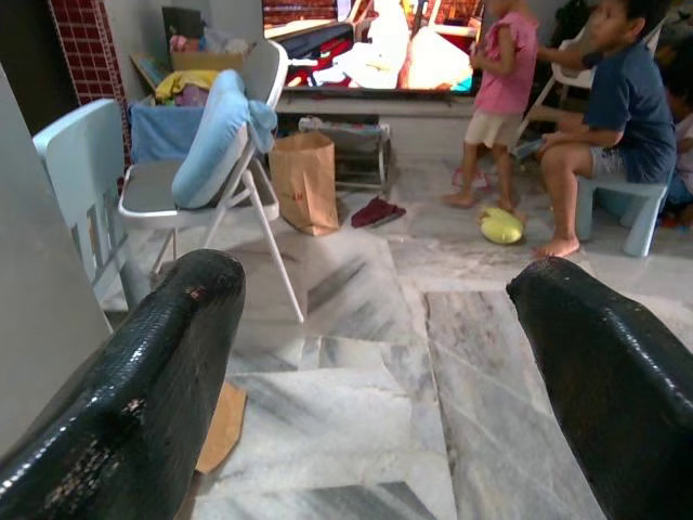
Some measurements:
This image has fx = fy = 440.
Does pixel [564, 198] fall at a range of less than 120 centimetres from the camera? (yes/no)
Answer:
No
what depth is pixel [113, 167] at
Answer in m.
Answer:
About 1.071 metres
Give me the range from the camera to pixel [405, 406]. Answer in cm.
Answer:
About 108.4 centimetres
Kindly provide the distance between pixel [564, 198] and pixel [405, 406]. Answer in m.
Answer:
About 1.040 metres
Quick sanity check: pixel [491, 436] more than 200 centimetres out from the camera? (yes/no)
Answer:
No
